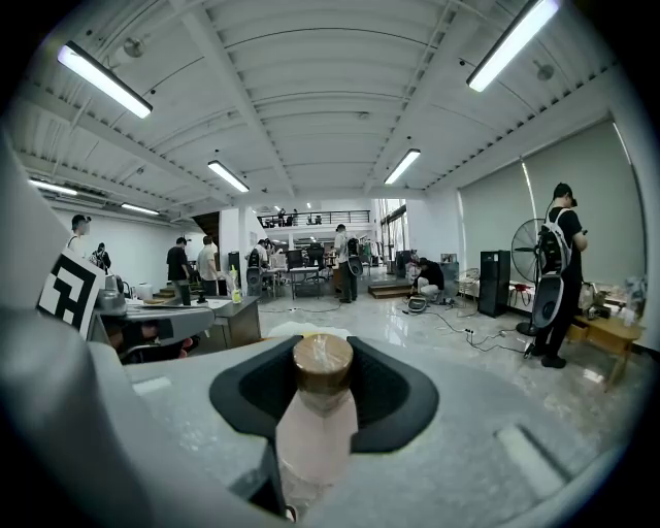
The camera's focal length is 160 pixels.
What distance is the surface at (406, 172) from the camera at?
9.9 feet

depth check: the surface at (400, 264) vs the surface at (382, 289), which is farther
The surface at (400, 264)

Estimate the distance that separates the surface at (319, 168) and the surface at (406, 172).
6.5 feet

